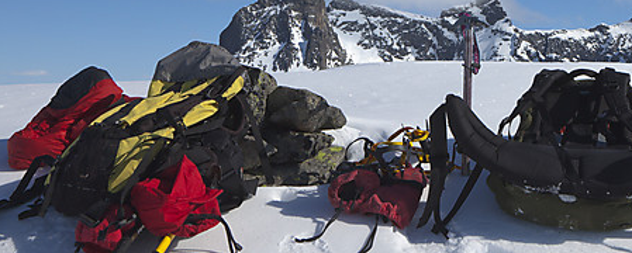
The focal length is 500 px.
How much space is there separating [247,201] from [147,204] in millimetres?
1062

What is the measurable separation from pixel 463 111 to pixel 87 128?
2.59m

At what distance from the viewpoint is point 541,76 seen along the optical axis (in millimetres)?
4087

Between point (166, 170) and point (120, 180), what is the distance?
10.1 inches

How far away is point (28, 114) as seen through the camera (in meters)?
8.26

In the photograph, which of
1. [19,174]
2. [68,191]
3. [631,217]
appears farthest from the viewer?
[19,174]

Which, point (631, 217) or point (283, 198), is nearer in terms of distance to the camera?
point (631, 217)

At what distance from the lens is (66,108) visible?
562 cm

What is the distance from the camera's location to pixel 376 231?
3489 millimetres

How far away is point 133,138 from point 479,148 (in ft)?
7.58

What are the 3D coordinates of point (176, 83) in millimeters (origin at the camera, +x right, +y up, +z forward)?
(-1277, 422, 5142)

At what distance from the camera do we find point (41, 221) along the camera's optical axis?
12.7ft

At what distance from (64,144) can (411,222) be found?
349cm

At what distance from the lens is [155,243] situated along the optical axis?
11.6 feet

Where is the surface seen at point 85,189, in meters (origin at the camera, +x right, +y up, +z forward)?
(-1.40, -0.38, 3.54)

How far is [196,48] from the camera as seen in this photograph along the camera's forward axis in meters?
5.64

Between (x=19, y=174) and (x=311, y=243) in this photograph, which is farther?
(x=19, y=174)

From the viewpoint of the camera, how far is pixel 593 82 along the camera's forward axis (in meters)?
4.06

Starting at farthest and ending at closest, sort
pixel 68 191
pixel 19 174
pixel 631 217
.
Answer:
1. pixel 19 174
2. pixel 68 191
3. pixel 631 217

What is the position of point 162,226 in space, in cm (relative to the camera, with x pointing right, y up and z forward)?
(-86, -58, 322)

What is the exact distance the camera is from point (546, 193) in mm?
3190

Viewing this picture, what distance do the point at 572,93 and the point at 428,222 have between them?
1865 mm
